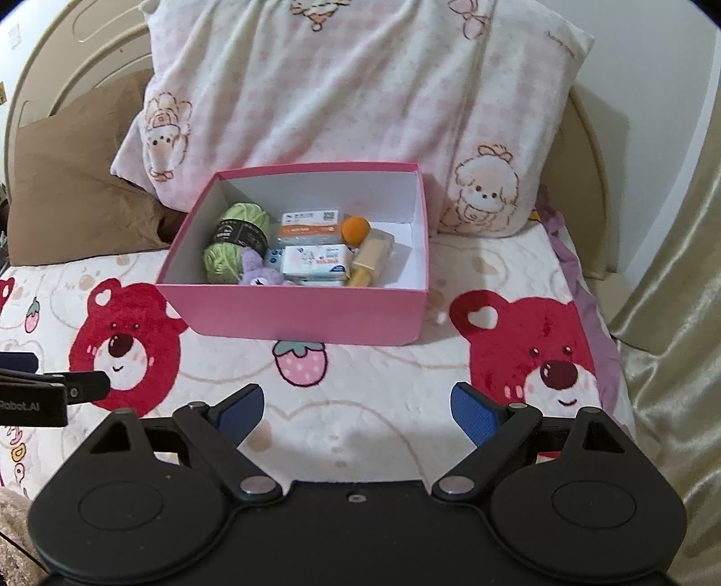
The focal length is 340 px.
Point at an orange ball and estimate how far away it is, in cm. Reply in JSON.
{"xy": [355, 229], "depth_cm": 43.4}
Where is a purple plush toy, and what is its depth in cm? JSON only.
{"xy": [258, 273], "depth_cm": 37.7}
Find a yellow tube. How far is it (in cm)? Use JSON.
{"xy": [371, 261], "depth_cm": 40.5}
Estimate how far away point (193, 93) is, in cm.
35.0
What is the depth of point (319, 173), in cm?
41.5
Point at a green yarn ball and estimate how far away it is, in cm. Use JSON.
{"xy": [237, 241], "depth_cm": 38.7}
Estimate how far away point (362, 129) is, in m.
0.395
